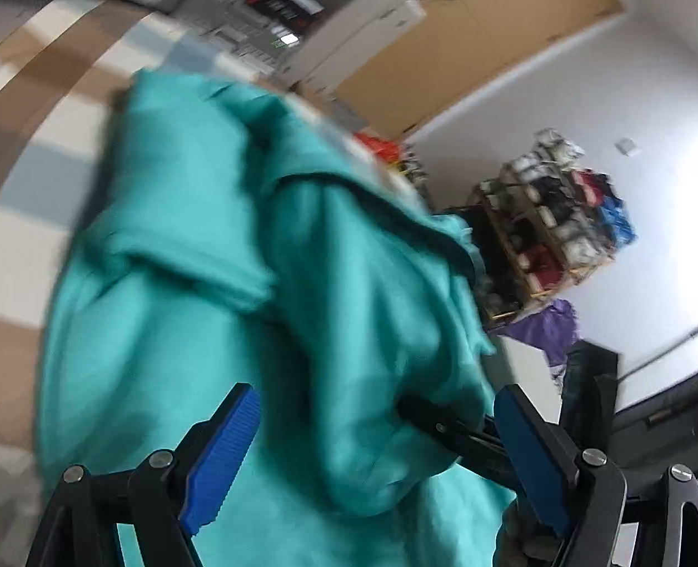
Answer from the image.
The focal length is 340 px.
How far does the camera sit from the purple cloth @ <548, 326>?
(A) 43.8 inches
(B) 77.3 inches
(A)
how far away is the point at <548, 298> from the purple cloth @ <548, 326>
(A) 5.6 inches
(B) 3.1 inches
(A)
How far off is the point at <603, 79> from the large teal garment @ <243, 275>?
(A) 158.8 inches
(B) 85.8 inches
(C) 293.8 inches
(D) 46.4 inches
(B)
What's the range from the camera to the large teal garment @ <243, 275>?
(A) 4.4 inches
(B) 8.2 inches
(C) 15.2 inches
(B)
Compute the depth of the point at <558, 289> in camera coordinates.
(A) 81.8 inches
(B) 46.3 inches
(B)
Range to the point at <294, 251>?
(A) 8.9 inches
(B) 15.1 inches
(A)
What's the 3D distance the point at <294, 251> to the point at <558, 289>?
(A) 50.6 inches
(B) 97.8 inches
(A)
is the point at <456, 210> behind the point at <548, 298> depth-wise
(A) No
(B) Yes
(B)
